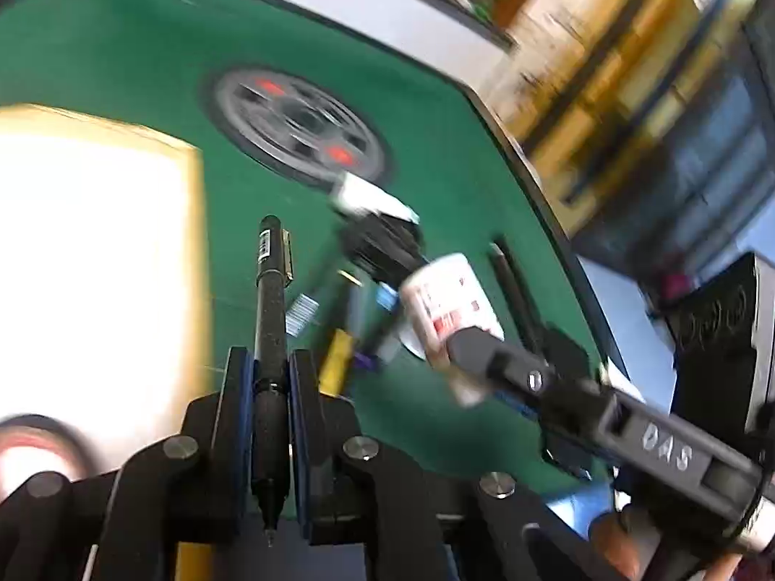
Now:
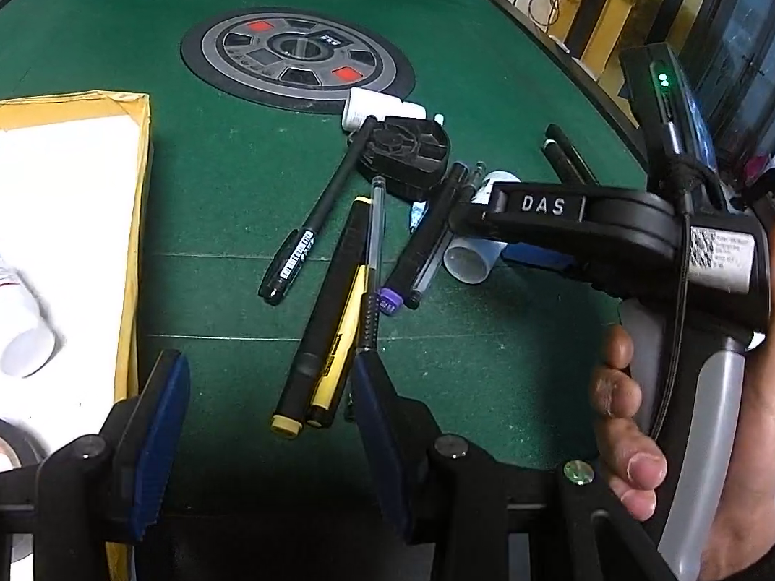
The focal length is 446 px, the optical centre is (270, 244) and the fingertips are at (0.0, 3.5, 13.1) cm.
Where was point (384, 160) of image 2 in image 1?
[374, 250]
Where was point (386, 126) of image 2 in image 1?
[378, 221]
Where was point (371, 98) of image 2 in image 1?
[363, 187]
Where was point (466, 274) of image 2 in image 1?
[420, 352]
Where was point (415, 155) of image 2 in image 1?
[398, 252]
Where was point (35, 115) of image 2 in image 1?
[82, 131]
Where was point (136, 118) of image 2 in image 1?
[184, 166]
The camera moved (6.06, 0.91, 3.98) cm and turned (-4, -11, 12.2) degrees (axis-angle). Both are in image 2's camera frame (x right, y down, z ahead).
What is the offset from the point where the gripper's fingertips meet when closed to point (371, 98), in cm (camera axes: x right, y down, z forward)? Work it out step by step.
In image 1: (363, 187)
Lens distortion: small
Corrected for the turn = (363, 187) rotated by (4, 11, -12.2) degrees = (439, 121)
Disparity in x = 439 − 371 = 68 px
Pixels from centre = 439 − 270 = 169 px
Depth = (focal length × move right − pixels from centre × move ahead) / disparity = (446 × 6.06 − 169 × 3.98) / 68 = (2702.76 − 672.62) / 68 = 2030.14 / 68 = 29.9 cm
Right of the camera ≈ 7.2 cm
Down from the camera ≈ -10.3 cm
From the fingertips = (right, down, depth) − fingertips = (7.2, -10.3, 29.9) − (0.0, 3.5, 13.1) = (7.2, -13.8, 16.8) cm
Would closing now pinch that exact spot? no
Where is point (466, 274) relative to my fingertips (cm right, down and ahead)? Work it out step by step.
In image 1: (420, 352)
Lens distortion: small
Corrected for the turn = (420, 352) rotated by (4, 11, -12.2) degrees = (539, 282)
Disparity in x = 539 − 466 = 73 px
Pixels from centre = 539 − 270 = 269 px
Depth = (focal length × move right − pixels from centre × move ahead) / disparity = (446 × 6.06 − 269 × 3.98) / 73 = (2702.76 − 1070.62) / 73 = 1632.14 / 73 = 22.4 cm
Right of the camera ≈ 10.6 cm
Down from the camera ≈ 1.6 cm
From the fingertips = (right, down, depth) − fingertips = (10.6, 1.6, 22.4) − (0.0, 3.5, 13.1) = (10.6, -1.9, 9.3) cm
Would closing now pinch that exact spot? no
